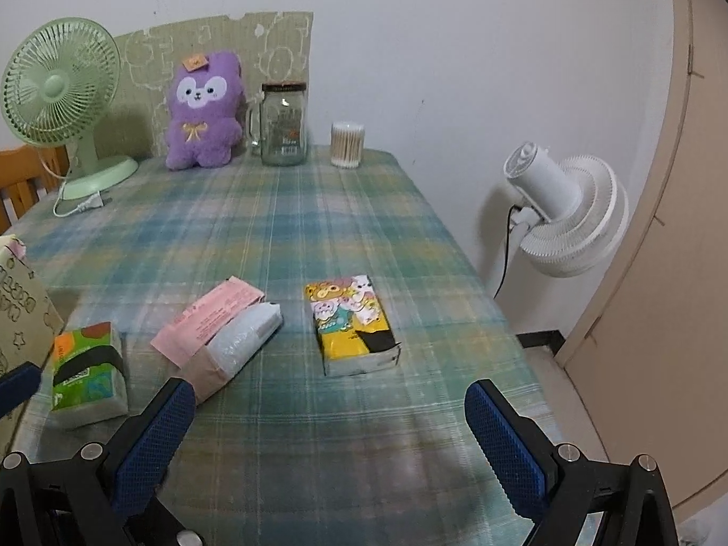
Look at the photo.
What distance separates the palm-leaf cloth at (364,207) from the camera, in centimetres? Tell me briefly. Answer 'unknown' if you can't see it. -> unknown
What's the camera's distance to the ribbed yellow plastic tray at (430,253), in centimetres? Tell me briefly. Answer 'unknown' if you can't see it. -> unknown
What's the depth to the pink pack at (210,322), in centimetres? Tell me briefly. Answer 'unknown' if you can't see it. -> The camera sees the pink pack at (210,322) at a depth of 23.5 cm.
